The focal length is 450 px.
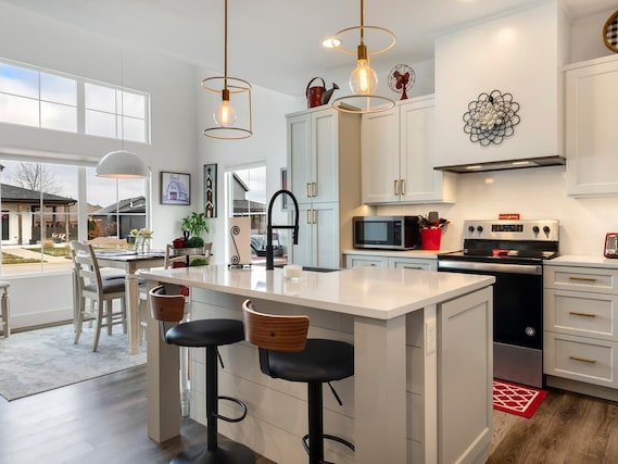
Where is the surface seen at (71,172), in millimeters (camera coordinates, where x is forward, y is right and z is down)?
(5554, -2960, -743)

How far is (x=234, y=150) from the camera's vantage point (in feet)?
20.8

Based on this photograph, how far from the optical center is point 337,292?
169cm

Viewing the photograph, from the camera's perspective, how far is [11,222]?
5070 mm

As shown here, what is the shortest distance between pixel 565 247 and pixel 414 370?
241cm

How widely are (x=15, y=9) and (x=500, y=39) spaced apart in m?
5.05

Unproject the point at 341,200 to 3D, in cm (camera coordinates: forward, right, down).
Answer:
(413, 30, -29)

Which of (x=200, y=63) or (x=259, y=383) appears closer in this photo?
(x=259, y=383)

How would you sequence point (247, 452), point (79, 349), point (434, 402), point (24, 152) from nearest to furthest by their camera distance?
point (434, 402) < point (247, 452) < point (79, 349) < point (24, 152)

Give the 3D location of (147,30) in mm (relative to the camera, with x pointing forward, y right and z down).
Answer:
(3535, -1282, -1591)

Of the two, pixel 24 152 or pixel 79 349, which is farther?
pixel 24 152

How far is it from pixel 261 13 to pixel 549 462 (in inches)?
129

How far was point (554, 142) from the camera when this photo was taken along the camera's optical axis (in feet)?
10.2

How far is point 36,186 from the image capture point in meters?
5.27

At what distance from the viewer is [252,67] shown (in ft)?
14.3

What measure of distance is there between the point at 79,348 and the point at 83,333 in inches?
26.0

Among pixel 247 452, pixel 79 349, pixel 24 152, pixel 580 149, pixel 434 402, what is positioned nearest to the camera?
pixel 434 402

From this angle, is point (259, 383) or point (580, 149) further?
point (580, 149)

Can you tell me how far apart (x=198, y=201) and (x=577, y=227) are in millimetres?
5131

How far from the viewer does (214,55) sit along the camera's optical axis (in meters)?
4.04

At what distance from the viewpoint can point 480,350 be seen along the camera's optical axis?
205 centimetres

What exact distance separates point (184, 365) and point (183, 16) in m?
2.49

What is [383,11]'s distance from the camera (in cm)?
321
